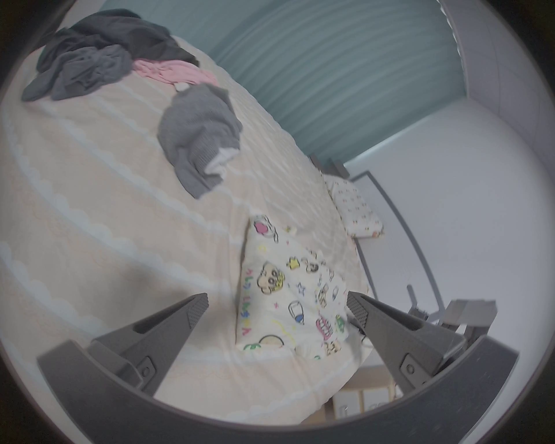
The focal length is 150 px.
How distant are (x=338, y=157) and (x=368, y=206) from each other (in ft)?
2.747

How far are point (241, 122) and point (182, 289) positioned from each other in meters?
0.536

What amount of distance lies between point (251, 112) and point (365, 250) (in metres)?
1.248

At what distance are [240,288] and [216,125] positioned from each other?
0.773 feet

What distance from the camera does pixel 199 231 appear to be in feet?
0.595

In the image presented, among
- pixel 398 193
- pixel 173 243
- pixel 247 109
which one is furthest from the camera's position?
pixel 398 193

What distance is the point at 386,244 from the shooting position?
100.4cm

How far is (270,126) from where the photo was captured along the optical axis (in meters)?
0.773

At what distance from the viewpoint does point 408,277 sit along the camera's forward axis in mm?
792

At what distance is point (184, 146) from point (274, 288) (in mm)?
230

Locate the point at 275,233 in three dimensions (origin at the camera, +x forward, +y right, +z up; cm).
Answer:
(24.4, -0.2, -1.8)

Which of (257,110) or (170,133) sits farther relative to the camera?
(257,110)

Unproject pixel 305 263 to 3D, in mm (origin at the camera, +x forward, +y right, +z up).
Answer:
(257, 50, -73)

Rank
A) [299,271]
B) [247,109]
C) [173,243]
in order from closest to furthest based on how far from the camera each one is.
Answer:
[173,243] → [299,271] → [247,109]

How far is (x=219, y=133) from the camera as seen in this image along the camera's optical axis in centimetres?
19.8

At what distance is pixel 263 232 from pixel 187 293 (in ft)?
0.444

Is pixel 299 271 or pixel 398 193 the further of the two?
pixel 398 193

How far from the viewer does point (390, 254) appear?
95.2 centimetres

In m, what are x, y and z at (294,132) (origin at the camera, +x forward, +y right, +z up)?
(1.399, 0.189, 0.925)

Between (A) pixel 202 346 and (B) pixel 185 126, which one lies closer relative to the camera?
(A) pixel 202 346

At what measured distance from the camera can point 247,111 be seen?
0.586 m

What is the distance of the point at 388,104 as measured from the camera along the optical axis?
1.075 meters

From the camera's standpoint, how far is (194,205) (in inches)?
7.65
